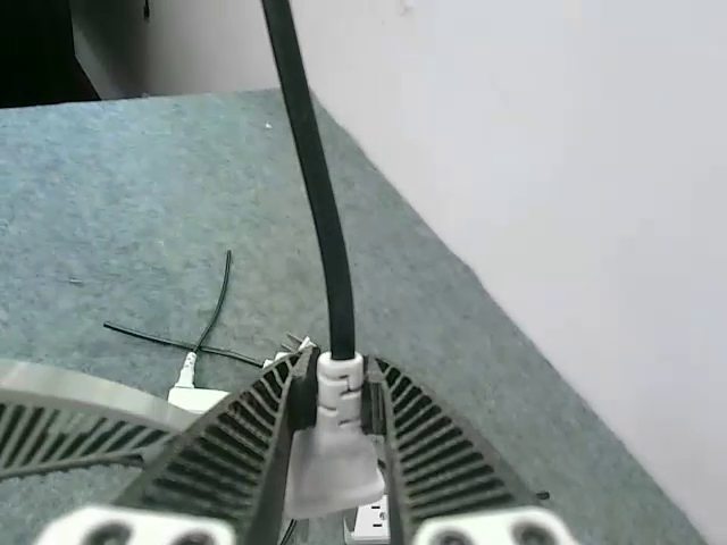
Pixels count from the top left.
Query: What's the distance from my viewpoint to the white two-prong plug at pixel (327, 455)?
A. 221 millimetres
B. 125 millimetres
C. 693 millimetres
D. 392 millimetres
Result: B.
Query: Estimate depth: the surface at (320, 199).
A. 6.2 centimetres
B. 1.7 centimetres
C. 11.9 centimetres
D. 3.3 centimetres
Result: C.
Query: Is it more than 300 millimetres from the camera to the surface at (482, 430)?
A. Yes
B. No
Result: A.
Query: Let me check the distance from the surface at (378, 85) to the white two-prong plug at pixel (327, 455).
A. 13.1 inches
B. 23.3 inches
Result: B.
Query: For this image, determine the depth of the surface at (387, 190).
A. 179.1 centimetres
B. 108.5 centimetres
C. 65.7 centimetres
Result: C.
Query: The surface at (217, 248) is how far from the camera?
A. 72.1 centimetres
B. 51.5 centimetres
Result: B.
